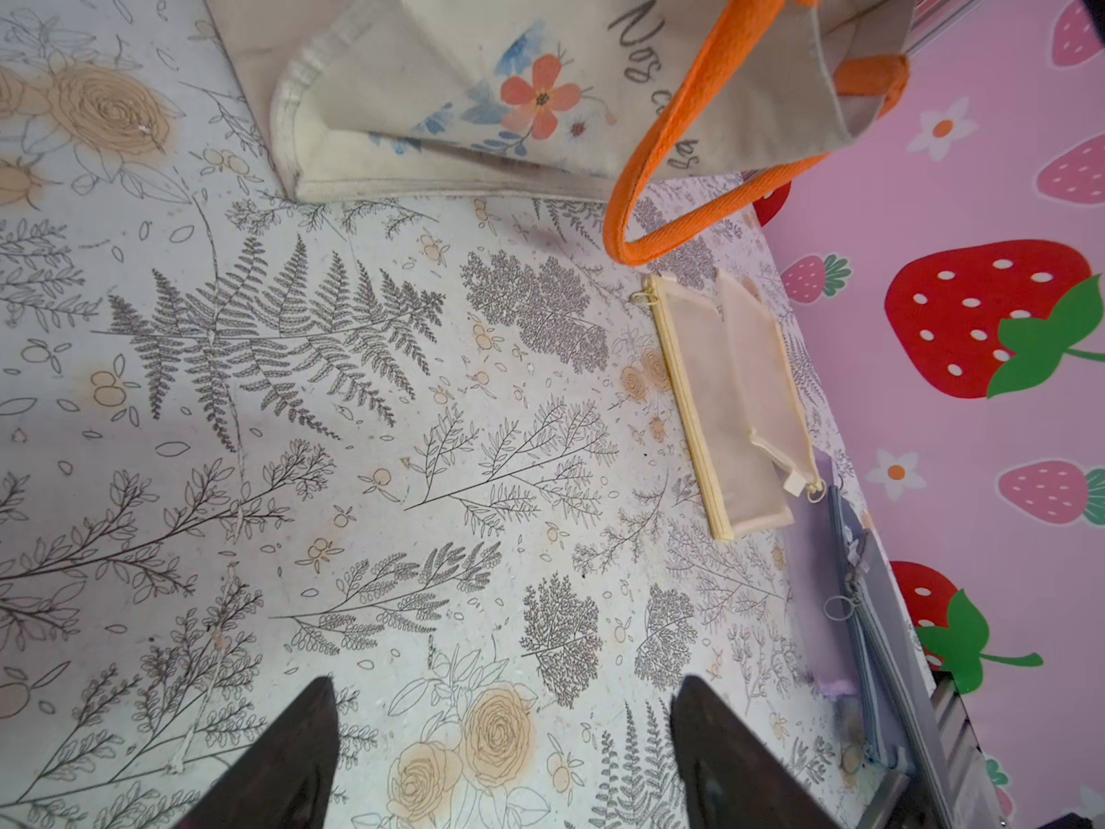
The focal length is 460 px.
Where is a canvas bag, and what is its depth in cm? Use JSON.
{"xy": [545, 99], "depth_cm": 23.4}
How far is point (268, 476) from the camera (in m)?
0.20
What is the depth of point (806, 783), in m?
0.34
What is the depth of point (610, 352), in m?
0.36
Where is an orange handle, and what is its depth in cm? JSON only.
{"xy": [867, 76], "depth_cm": 24.9}
